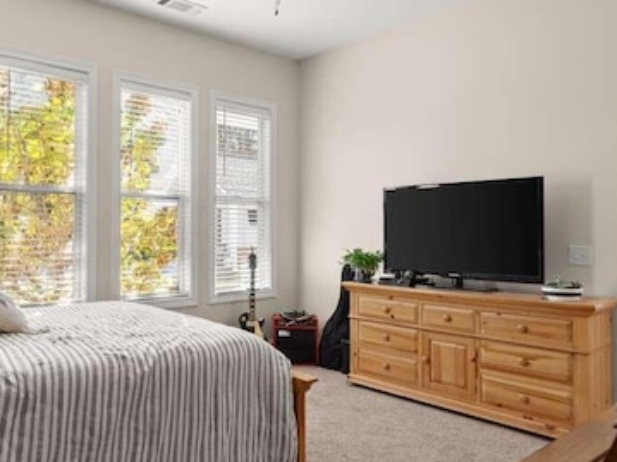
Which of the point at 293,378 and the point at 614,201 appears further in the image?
the point at 614,201

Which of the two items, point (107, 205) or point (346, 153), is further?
point (346, 153)

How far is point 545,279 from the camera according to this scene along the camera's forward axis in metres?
4.05

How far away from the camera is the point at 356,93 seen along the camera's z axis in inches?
206

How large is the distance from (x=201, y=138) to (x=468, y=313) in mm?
2602

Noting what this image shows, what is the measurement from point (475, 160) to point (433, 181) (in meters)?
0.36

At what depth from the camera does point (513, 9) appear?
428 centimetres

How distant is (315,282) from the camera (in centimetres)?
553

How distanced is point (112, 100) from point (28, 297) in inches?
64.6

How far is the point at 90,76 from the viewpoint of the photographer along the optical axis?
401 cm

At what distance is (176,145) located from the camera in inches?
183

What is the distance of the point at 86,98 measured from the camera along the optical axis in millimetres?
3988

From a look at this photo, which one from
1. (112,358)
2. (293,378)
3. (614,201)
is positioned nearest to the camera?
(112,358)

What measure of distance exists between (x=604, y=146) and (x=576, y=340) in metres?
1.30

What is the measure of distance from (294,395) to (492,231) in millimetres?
2199

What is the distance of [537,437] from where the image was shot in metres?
3.54

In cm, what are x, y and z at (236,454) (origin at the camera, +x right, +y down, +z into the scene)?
(-30, 93, 221)

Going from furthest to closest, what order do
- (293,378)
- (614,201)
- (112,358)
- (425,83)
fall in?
(425,83) > (614,201) > (293,378) > (112,358)

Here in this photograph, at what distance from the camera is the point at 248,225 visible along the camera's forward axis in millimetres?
5263

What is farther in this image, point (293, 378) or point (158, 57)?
point (158, 57)

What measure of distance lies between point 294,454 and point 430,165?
115 inches

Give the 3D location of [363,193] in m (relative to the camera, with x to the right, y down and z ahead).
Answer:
(0.48, -0.34, 5.16)

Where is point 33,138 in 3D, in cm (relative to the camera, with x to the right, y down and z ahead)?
(-198, -67, 373)
